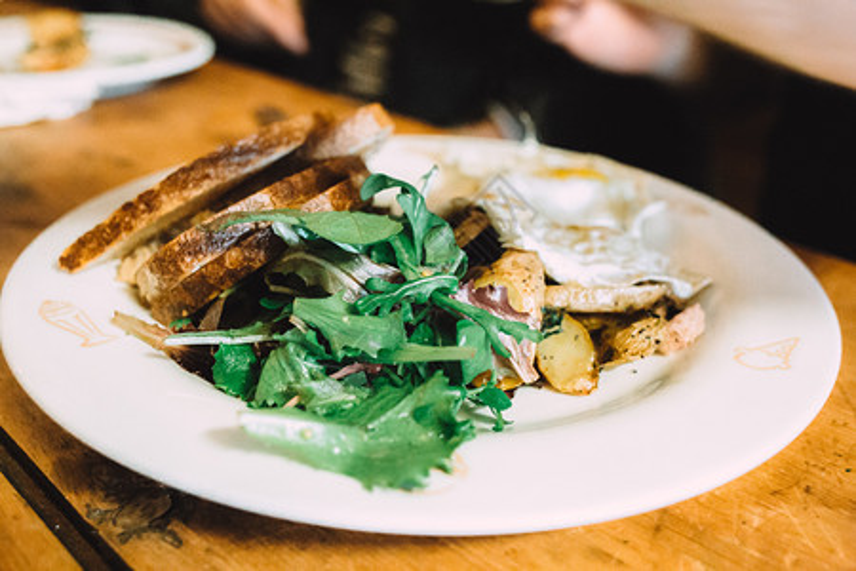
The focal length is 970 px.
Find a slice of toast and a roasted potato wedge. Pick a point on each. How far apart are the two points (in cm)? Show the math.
Slice of toast: at (231, 176), depth ≈ 35.2 cm
Roasted potato wedge: at (569, 358), depth ≈ 32.0 cm
Gap across the image ≈ 13.5 cm
Depth gap = 35.2 − 32.0 = 3.2 cm
Distance = √(gap across the image² + depth gap²) = √(13.5² + 3.2²) = 13.9 cm
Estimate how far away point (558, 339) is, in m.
0.33
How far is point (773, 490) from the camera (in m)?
0.28
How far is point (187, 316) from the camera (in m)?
0.33
